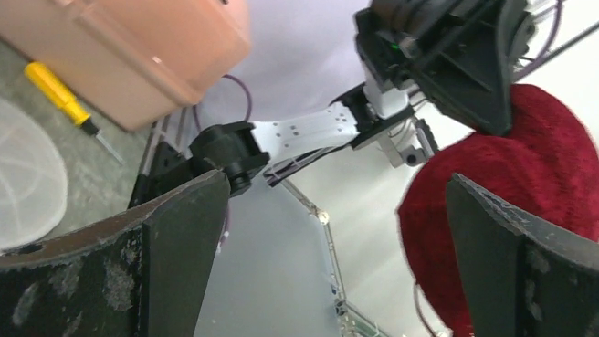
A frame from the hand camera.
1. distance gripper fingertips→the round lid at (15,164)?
355 millimetres.
